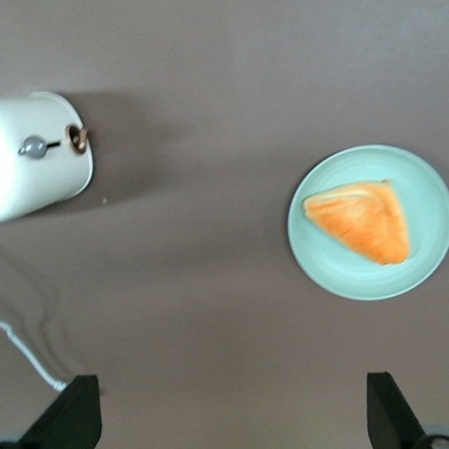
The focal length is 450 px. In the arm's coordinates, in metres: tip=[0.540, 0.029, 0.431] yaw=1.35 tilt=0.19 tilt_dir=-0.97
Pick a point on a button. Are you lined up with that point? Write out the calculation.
Button: pixel (34, 146)
Where the gripper would land: (304, 164)
Error right in the image ≈ -0.264 m
Error up in the image ≈ 0.043 m
Image right, in the arm's axes = (cos(yaw), sin(yaw)) = (cos(1.35), sin(1.35)) = (0.219, 0.976)
Image up, in the arm's axes = (-sin(yaw), cos(yaw)) = (-0.976, 0.219)
Move = error right * image right + error up * image up = -0.264 * (0.219, 0.976) + 0.043 * (-0.976, 0.219) = (-0.100, -0.248) m
Target = tip + move = (0.540, 0.029) + (-0.100, -0.248) = (0.440, -0.219) m
Distance to move = sqrt((-0.100)^2 + (-0.248)^2) = 0.267 m
Lined up (within 0.02 m)? 0.267 >= 0.02, so no
